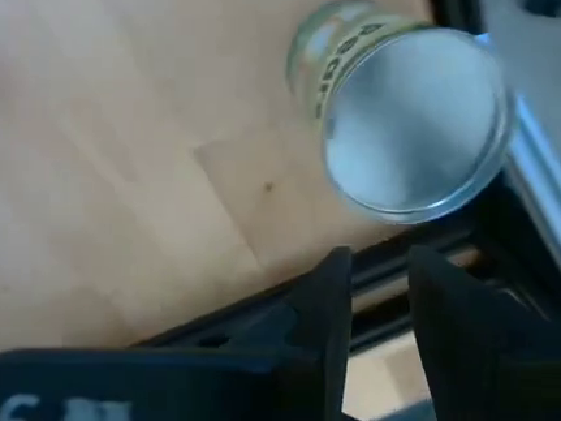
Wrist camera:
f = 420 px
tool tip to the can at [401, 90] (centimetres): 5
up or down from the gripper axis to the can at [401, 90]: up
